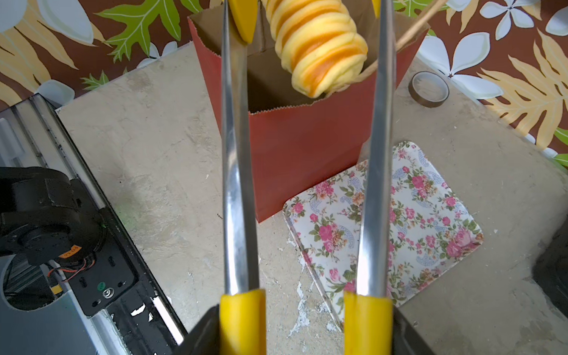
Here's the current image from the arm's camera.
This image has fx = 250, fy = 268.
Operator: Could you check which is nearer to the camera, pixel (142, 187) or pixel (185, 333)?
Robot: pixel (185, 333)
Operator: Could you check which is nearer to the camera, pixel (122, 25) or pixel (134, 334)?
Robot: pixel (134, 334)
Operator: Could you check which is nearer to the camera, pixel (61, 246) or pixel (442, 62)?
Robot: pixel (61, 246)
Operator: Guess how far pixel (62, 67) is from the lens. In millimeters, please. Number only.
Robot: 508
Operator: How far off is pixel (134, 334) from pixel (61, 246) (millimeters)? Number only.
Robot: 142
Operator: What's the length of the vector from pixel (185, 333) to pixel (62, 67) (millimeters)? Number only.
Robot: 506
